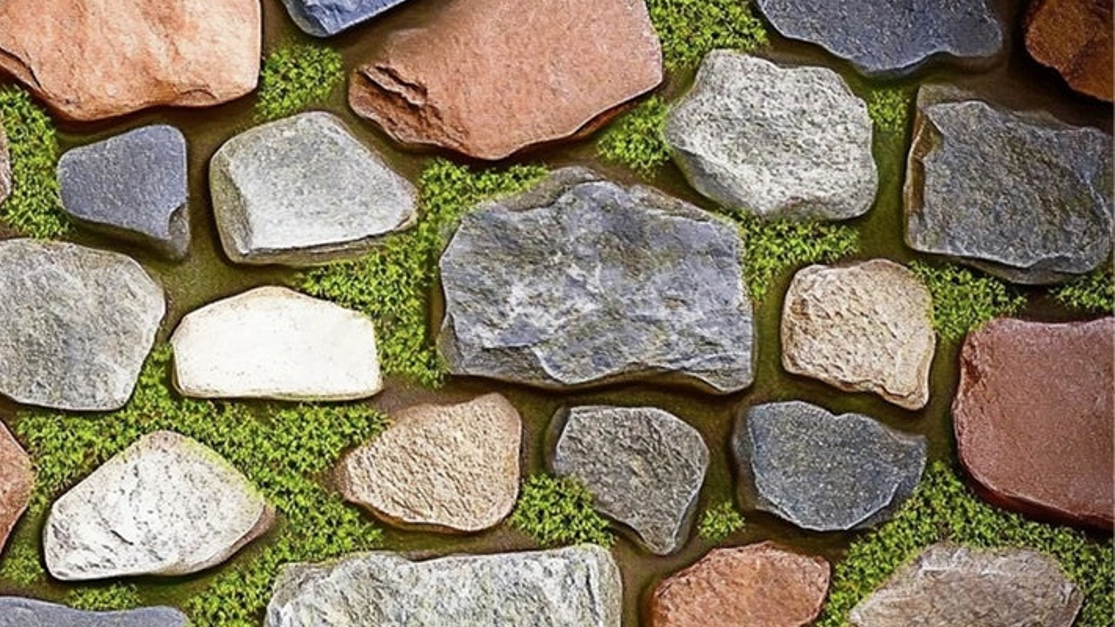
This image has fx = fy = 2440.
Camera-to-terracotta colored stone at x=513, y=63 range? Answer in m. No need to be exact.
1.6

